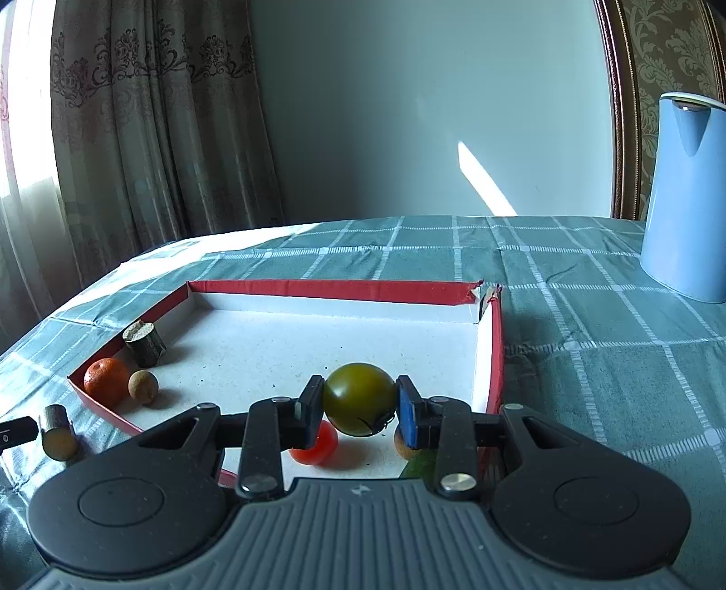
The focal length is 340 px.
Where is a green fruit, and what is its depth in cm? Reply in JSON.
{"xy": [359, 400], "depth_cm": 11.6}
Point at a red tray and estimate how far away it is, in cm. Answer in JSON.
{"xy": [326, 288], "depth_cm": 30.2}
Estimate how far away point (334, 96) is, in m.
1.033
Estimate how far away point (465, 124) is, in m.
0.885
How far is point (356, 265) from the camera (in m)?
0.415
